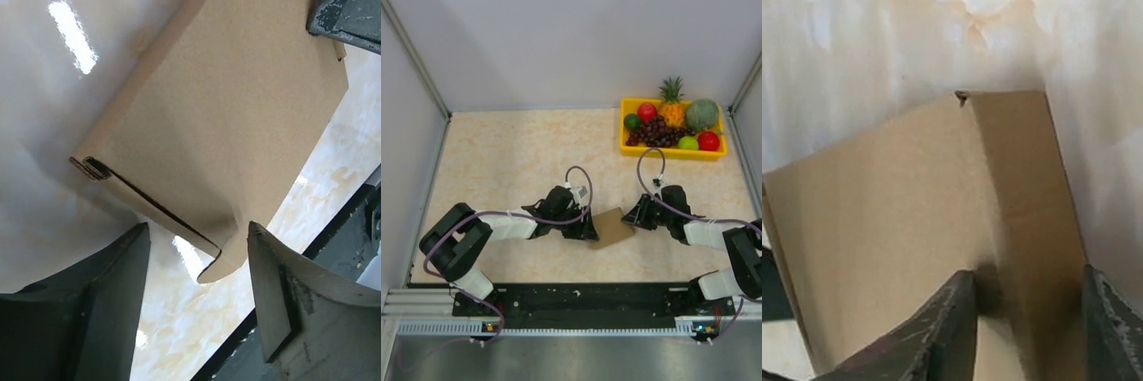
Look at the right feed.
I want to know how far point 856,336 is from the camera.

Its depth is about 8.2 inches.

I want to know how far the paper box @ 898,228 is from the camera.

Its depth is about 6.8 inches.

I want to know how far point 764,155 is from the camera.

Its depth is about 12.0 inches.

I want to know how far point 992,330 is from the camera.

Its depth is about 5.8 inches.

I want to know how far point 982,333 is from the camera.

Its depth is about 5.9 inches.

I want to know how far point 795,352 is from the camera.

Its depth is about 13.1 inches.

